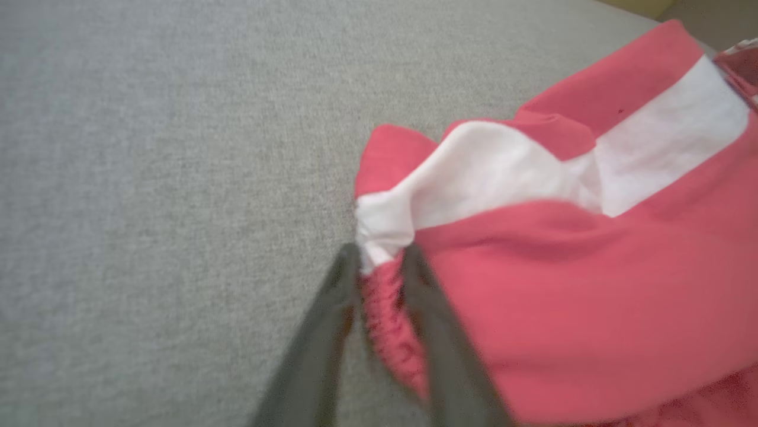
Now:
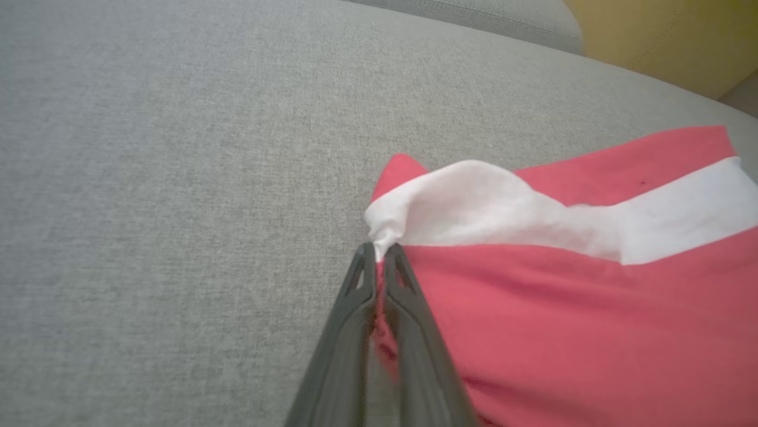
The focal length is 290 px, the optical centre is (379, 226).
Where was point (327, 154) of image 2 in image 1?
[120, 113]
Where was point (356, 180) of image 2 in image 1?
[157, 141]
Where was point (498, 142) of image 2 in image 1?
[363, 75]
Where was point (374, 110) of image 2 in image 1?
[196, 50]
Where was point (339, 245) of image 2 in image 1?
[122, 228]
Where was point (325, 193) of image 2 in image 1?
[111, 163]
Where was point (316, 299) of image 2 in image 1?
[86, 299]
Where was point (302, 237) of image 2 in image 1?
[73, 224]
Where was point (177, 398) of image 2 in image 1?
out of view
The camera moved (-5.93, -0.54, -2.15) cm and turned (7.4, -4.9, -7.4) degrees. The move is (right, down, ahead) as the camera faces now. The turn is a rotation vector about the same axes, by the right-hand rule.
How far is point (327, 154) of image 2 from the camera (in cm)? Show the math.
Same point in image 1: (120, 113)
Lens distortion: too large to triangulate
Depth by eye ≈ 14.3 cm
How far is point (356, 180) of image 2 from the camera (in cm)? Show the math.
Same point in image 1: (157, 141)
Lens distortion: small
Without the rotation = (157, 141) rotated by (-7.4, 4.9, 7.4) degrees = (209, 160)
Parallax in x = 209 − 356 = -147 px
Pixels from centre = 209 − 379 = -170 px
Depth = (focal length × move right − pixels from centre × move ahead) ÷ parallax = (290 × (-5.93) − (-170) × (-2.15)) ÷ (-147) = (-1719.7 − 365.5) ÷ (-147) = -2085.2 ÷ (-147) = 14.2 cm
